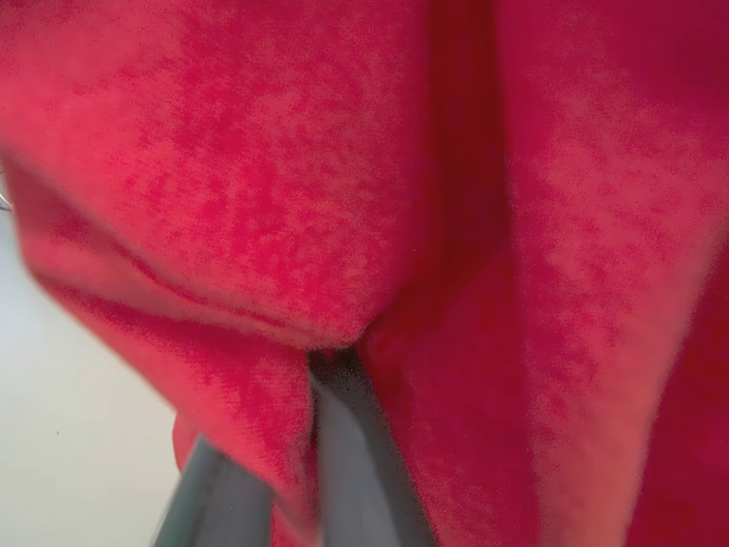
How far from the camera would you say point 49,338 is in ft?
2.64

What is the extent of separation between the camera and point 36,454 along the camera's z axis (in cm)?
64.0

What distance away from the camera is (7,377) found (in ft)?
2.46

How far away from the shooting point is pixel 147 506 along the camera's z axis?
584 millimetres

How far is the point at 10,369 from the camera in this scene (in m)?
0.76
